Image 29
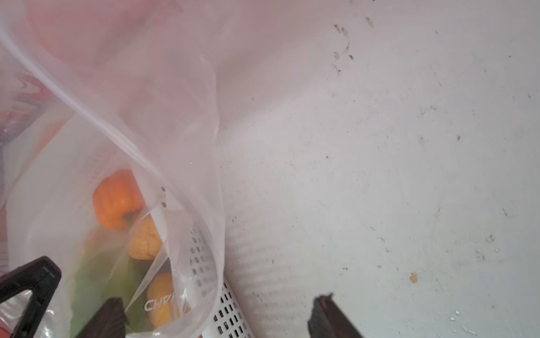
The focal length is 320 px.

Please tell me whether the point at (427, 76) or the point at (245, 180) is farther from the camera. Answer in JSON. {"answer": "point at (245, 180)"}
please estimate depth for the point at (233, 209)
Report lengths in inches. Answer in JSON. {"answer_in": 15.2}
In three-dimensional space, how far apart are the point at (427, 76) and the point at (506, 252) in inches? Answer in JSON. {"answer_in": 5.5}
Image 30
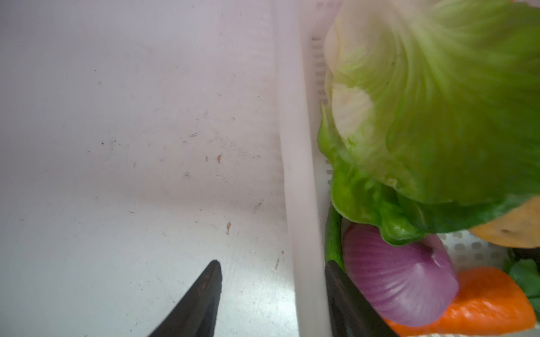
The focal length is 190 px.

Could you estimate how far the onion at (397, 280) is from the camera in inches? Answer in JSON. {"answer_in": 4.8}
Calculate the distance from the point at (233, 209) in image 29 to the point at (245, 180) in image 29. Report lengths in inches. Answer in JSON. {"answer_in": 1.5}
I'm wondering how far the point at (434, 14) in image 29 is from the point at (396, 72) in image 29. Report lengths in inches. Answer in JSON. {"answer_in": 2.1}
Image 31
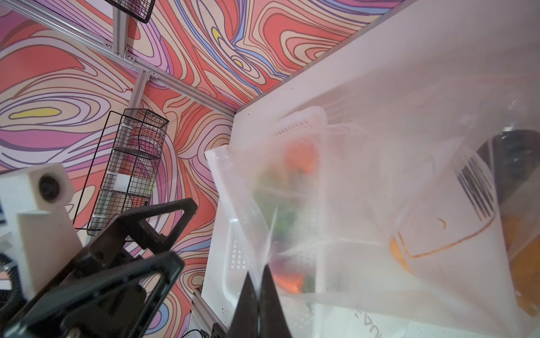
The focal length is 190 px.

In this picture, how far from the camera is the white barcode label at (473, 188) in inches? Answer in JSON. {"answer_in": 9.1}
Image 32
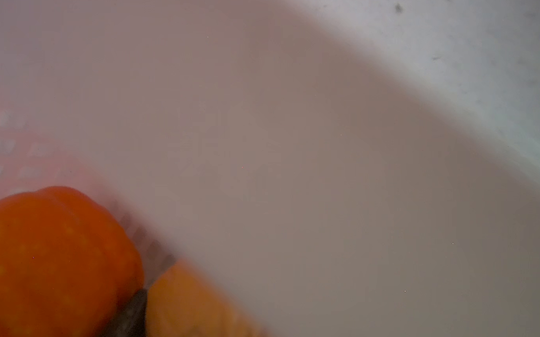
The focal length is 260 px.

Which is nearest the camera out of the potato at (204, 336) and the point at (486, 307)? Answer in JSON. {"answer": "potato at (204, 336)"}
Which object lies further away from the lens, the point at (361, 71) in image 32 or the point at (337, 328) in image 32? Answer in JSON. {"answer": "point at (361, 71) in image 32"}
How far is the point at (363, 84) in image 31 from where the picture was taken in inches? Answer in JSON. {"answer_in": 15.3}
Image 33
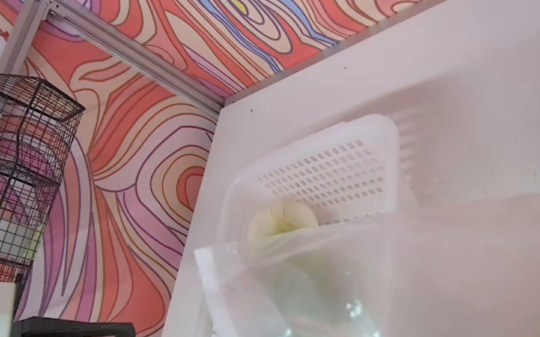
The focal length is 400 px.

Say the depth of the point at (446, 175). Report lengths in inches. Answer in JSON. {"answer_in": 16.5}
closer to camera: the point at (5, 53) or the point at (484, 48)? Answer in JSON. {"answer": "point at (484, 48)"}
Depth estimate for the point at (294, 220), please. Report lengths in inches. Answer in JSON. {"answer_in": 18.6}
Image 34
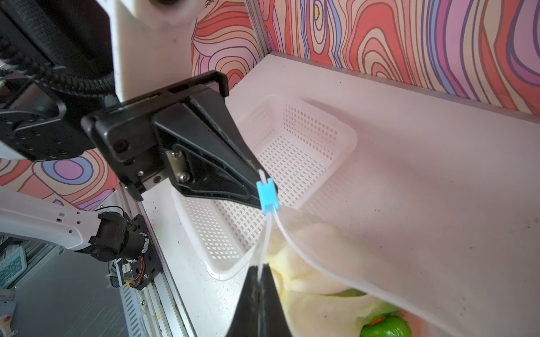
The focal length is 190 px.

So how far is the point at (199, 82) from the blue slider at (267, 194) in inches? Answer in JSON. {"answer_in": 3.9}
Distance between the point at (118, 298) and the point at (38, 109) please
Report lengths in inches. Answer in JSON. {"answer_in": 19.5}
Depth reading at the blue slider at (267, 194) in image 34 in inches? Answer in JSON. {"answer_in": 4.0}
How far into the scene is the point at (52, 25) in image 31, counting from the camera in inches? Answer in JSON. {"answer_in": 22.2}
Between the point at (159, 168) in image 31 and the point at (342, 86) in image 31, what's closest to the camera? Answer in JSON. {"answer": "point at (342, 86) in image 31"}
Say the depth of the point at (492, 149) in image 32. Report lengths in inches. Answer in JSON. {"answer_in": 4.3}
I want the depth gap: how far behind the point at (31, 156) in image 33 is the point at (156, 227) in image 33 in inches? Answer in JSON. {"answer_in": 6.6}
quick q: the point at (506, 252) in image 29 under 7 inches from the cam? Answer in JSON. {"answer": false}
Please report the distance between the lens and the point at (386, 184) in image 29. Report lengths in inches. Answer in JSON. {"answer_in": 12.3}
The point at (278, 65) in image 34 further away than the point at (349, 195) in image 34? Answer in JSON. {"answer": true}
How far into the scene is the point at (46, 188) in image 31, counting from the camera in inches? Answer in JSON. {"answer_in": 5.7}
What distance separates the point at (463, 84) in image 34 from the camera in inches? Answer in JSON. {"answer_in": 16.6}
